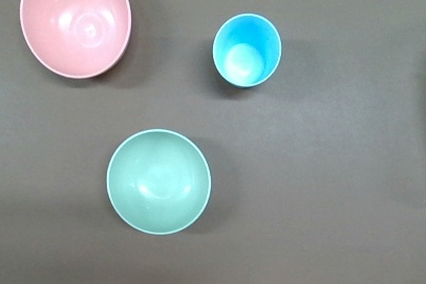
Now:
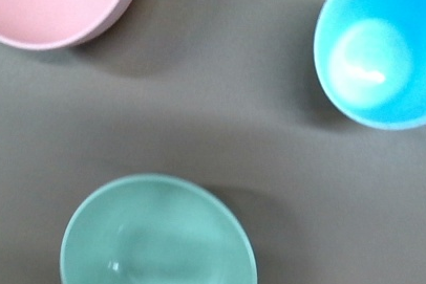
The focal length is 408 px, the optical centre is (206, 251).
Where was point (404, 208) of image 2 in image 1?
[276, 131]
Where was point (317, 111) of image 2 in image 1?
[224, 91]
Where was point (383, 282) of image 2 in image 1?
[275, 172]
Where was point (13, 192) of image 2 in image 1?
[65, 163]
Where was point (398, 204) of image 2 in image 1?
[272, 130]
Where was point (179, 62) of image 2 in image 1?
[151, 77]
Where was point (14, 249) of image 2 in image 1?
[68, 198]
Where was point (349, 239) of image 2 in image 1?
[253, 152]
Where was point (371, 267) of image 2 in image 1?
[268, 165]
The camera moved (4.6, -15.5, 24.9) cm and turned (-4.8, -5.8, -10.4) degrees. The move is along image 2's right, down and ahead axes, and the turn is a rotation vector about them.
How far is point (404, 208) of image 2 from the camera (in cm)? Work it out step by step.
In image 1: (276, 131)
Lens distortion: small
With the camera's turn undone = (276, 131) rotated by (4.8, 5.8, 10.4) degrees = (347, 109)
Shift in y = 109 − 208 = -99 px
Pixels from centre = 109 − 251 = -142 px
Depth = (focal length × move down − pixels from centre × move ahead) ÷ shift = (408 × (-15.5) − (-142) × 24.9) ÷ (-99) = (-6324 − (-3535.8)) ÷ (-99) = -2788.2 ÷ (-99) = 28.2 cm
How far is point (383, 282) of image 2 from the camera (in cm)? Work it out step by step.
In image 1: (275, 172)
Lens distortion: small
With the camera's turn undone = (275, 172) rotated by (4.8, 5.8, 10.4) degrees = (337, 152)
Shift in y = 152 − 282 = -130 px
Pixels from centre = 152 − 251 = -99 px
Depth = (focal length × move down − pixels from centre × move ahead) ÷ shift = (408 × (-15.5) − (-99) × 24.9) ÷ (-130) = (-6324 − (-2465.1)) ÷ (-130) = -3858.9 ÷ (-130) = 29.7 cm
